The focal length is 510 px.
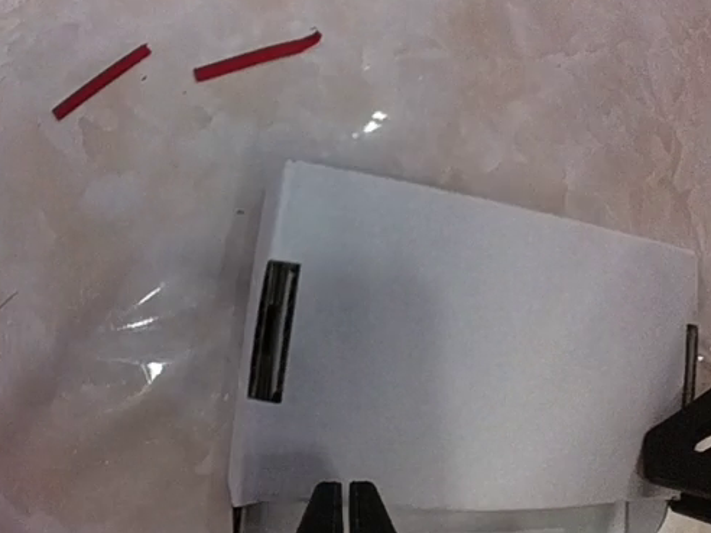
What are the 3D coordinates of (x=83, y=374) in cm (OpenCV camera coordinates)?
(-7.1, 2.9, 11.9)

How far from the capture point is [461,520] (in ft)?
0.424

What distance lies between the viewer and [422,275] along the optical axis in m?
0.126

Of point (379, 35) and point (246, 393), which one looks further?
point (379, 35)

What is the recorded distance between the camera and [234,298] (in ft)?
0.434

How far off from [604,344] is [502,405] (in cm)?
3.8

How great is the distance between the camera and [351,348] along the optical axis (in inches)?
4.70

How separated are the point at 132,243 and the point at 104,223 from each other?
1.0 centimetres

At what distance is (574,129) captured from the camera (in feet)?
0.551

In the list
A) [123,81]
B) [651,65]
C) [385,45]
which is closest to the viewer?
[123,81]

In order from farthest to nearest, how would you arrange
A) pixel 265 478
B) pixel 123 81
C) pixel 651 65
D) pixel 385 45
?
1. pixel 651 65
2. pixel 385 45
3. pixel 123 81
4. pixel 265 478

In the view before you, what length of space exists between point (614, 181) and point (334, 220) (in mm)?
111

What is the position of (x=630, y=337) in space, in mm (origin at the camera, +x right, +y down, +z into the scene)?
(82, 22, 137)

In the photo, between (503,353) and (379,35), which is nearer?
(503,353)

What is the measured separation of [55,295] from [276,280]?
0.204 ft

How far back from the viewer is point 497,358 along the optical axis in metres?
0.126

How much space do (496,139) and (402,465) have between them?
0.344 ft

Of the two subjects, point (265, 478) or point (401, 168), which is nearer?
point (265, 478)

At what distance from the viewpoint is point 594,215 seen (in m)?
0.163

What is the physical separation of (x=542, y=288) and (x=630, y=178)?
7.5 cm

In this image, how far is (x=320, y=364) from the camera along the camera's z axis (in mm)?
117

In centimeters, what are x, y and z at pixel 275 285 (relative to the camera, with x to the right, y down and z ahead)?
(-1.9, 0.4, 11.9)

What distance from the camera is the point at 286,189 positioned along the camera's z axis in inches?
4.89
